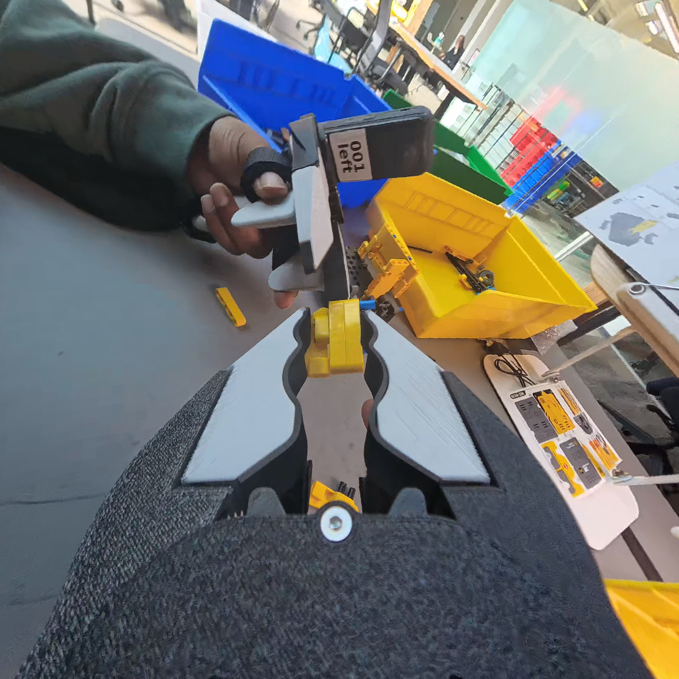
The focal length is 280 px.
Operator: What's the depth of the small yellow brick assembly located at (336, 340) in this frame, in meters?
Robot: 0.140
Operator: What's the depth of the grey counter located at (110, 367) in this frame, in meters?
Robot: 0.179
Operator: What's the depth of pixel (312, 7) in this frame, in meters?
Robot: 3.404
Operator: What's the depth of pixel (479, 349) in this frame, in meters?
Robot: 0.398
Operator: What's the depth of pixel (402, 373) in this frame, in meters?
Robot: 0.093
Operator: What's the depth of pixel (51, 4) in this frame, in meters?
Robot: 0.201
